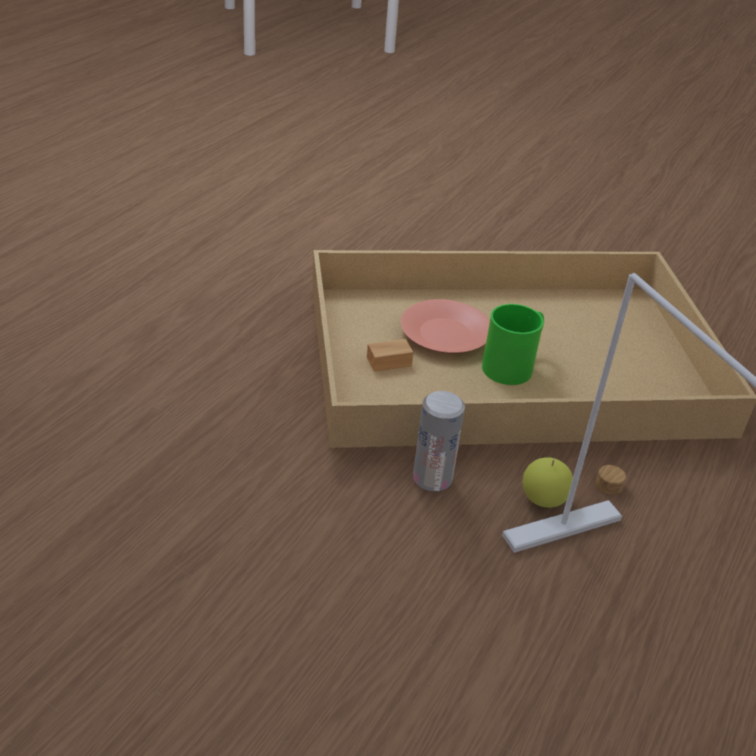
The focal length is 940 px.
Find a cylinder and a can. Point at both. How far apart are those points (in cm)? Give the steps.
Cylinder: at (610, 479), depth: about 125.0 cm
Can: at (438, 441), depth: about 118.1 cm
Difference across the image: about 23.9 cm
Depth difference = 125.0 - 118.1 = 6.9 cm
Total distance = sqrt(difference across the image^2 + depth difference^2) = sqrt(23.9^2 + 6.9^2) = 24.9 cm
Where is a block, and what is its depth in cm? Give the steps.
Location: (389, 354)
Edges: (367, 358), (413, 351)
Apparent size = sqrt((413 - 367)^2 + (358 - 351)^2) = 47 px
Actual size: about 7.0 cm
Depth = focal length * actual size / apparent size = 940 * 7.0 / 47 = 140.0 cm
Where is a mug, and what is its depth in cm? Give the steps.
Location: (512, 348)
Edges: (502, 383), (520, 305)
Apparent size = sqrt((520 - 502)^2 + (383 - 305)^2) = 80 px
Actual size: about 12.3 cm
Depth = focal length * actual size / apparent size = 940 * 12.3 / 80 = 144.5 cm
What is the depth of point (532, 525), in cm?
118.9
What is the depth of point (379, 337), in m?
1.50
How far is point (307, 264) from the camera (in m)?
1.66
